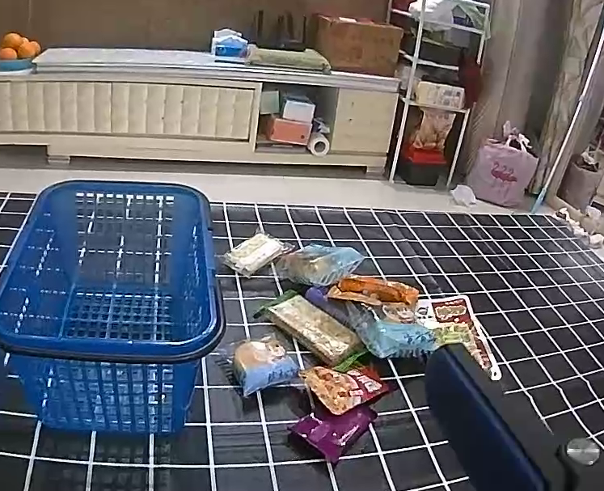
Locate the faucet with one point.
not in this picture

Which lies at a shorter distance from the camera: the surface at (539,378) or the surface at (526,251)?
the surface at (539,378)

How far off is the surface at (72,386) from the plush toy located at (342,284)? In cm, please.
not in this picture

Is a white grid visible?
yes

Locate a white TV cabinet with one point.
(180,116)

